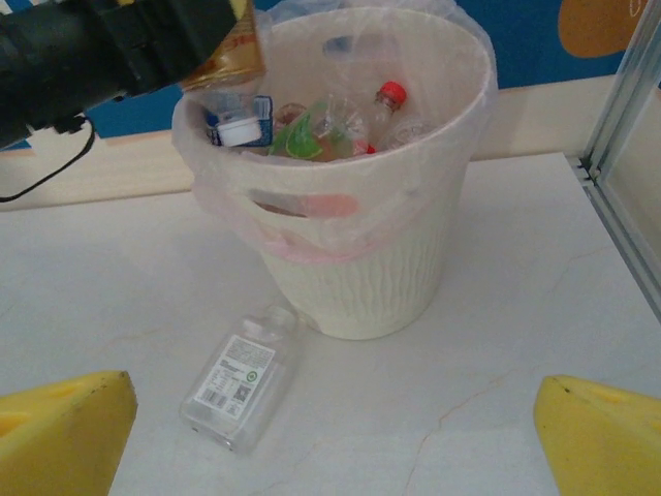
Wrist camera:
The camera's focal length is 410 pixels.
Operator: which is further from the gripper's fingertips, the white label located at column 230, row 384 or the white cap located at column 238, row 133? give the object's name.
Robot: the white label
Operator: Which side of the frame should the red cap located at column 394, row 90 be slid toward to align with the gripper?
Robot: left
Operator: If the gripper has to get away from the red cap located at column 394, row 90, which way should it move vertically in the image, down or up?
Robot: down
